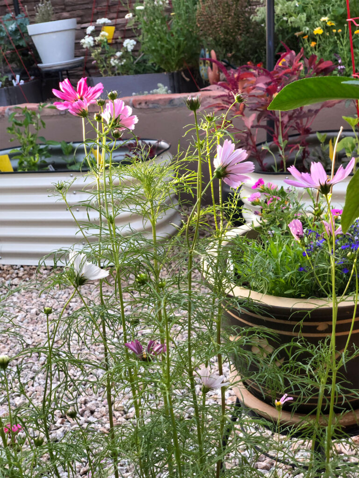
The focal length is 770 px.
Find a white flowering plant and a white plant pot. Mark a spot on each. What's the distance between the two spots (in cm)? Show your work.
White flowering plant: at (112, 54), depth ≈ 387.0 cm
White plant pot: at (54, 39), depth ≈ 373.8 cm
Gap in the image plane ≈ 27.4 cm
Depth gap = 387.0 − 373.8 = 13.2 cm
Straight-line distance = √(gap in the image plane² + depth gap²) = √(27.4² + 13.2²) = 30.4 cm
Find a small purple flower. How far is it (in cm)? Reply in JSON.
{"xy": [147, 351], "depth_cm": 115.1}
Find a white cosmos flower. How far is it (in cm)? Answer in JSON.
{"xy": [84, 269], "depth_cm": 113.2}
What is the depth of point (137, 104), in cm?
296.4
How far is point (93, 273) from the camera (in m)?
1.131
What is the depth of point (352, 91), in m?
1.044
